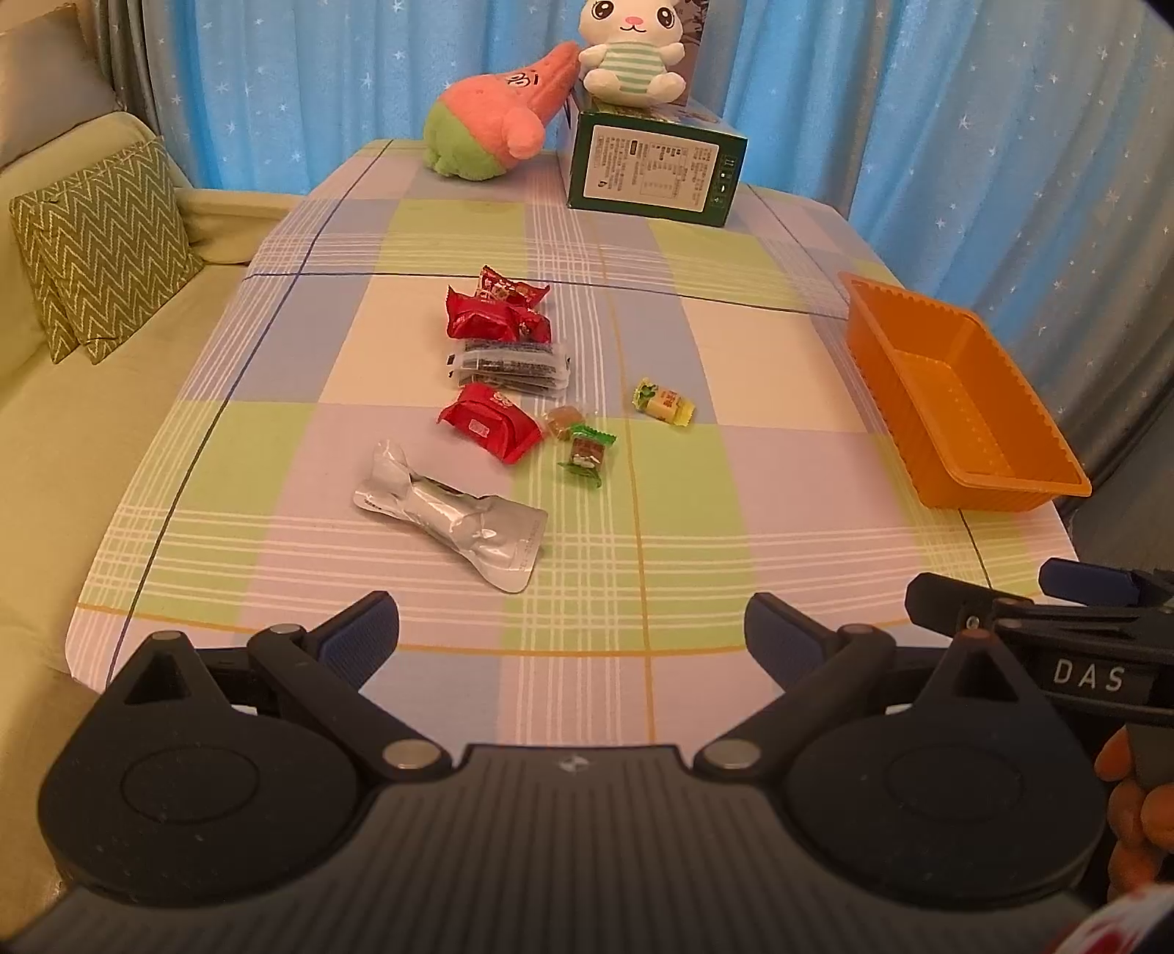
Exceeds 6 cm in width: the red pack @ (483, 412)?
Nope.
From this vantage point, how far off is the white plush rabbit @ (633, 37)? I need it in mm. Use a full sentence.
From the viewpoint of this photo, the white plush rabbit @ (633, 37) is 493 mm away.
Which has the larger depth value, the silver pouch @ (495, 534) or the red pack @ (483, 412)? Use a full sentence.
Ranking the silver pouch @ (495, 534) and the red pack @ (483, 412) by depth, the farther comes out as the red pack.
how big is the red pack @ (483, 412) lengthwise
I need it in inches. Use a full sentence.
The longest side of the red pack @ (483, 412) is approximately 2.3 in.
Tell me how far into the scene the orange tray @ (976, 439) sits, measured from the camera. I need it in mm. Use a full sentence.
Along the camera's viewing axis, the orange tray @ (976, 439) is 454 mm out.
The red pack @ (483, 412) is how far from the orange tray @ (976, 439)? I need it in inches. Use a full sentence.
Taking depth into account, the orange tray @ (976, 439) and the red pack @ (483, 412) are 19.1 in apart.
